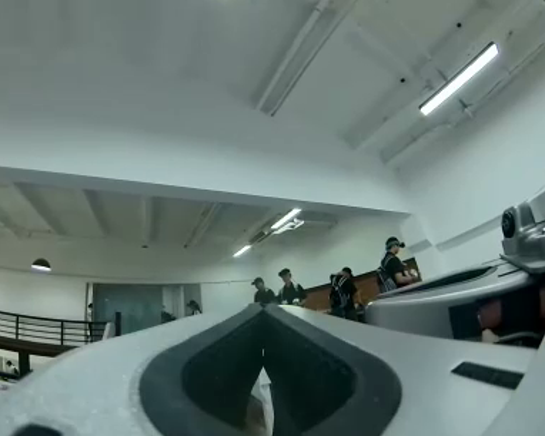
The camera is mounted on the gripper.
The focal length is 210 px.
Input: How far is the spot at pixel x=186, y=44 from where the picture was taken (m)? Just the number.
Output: 1.62
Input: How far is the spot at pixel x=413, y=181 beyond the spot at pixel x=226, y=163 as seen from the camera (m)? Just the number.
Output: 1.59
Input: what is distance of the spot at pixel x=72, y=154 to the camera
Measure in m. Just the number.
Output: 1.07
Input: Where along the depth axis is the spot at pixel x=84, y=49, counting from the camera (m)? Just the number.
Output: 1.30
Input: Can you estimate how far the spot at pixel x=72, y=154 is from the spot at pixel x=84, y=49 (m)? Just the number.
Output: 1.39
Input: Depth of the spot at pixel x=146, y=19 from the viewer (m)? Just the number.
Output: 1.29
